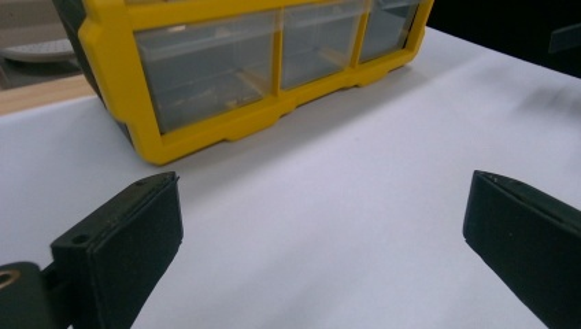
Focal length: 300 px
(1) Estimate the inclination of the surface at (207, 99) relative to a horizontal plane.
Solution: 90°
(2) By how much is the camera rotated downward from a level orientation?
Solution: 42°
